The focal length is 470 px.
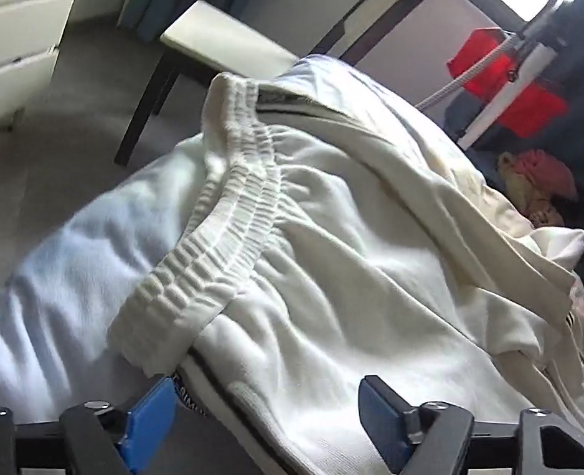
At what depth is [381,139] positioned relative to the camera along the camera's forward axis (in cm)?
50.0

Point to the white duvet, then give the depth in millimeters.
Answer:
[27,325], 242 millimeters

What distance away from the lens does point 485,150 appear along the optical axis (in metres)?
1.707

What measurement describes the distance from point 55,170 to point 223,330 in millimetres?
1172

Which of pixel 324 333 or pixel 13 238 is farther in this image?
pixel 13 238

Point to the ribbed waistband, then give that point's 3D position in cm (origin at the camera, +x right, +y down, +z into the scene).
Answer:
[226,238], at (-4.2, 0.0, 29.7)

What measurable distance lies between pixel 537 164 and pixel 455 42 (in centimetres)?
62.4

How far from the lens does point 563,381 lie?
563mm

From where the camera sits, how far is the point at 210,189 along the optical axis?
1.200 feet

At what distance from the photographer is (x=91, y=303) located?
26.9 centimetres

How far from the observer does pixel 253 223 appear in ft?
1.086

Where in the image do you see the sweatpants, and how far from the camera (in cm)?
(326,287), 35.1 cm

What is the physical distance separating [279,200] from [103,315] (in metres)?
0.179

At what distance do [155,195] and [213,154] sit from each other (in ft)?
0.281

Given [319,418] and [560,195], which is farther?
[560,195]

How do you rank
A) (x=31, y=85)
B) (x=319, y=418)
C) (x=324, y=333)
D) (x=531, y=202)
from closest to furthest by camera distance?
(x=319, y=418) < (x=324, y=333) < (x=31, y=85) < (x=531, y=202)

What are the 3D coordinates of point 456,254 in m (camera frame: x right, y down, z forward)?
(0.183, 0.017, 0.494)

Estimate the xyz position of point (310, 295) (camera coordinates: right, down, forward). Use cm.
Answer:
(1.3, 4.1, 32.9)

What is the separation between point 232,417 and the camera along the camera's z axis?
0.232 metres

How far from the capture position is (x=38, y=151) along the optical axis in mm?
1203
